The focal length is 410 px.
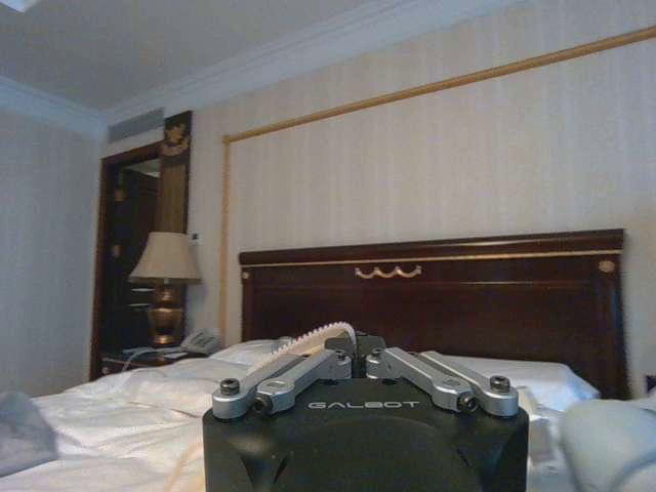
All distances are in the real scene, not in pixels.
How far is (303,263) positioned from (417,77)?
3.781 ft

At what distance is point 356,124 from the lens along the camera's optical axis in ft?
7.35

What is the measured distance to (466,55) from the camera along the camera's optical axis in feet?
6.41

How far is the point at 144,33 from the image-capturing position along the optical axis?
2.46 metres

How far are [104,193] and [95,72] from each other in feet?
3.38

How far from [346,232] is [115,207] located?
2406mm

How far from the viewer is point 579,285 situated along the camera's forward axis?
1588mm

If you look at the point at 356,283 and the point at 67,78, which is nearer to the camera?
the point at 356,283

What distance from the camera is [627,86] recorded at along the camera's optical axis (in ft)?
5.28

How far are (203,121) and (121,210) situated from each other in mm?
1284

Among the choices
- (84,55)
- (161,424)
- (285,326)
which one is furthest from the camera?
(84,55)

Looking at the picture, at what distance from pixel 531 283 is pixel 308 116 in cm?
153.4

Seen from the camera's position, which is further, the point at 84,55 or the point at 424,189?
the point at 84,55

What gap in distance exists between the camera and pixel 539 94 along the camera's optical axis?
1.77 m

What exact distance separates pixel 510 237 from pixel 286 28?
179.4 cm

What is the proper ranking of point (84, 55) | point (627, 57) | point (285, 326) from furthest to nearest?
point (84, 55)
point (285, 326)
point (627, 57)

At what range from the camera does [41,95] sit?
317.2cm

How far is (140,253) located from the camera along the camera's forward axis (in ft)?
11.71

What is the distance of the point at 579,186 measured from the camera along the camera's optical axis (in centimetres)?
166.6

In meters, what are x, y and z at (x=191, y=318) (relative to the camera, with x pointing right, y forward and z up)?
(-0.963, 2.795, -0.463)

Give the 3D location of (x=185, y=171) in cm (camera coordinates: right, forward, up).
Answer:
(-105.3, 292.5, 58.0)

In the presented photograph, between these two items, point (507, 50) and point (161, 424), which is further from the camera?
point (507, 50)

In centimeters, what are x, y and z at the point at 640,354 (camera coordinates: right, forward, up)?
(116.8, 151.0, -38.7)
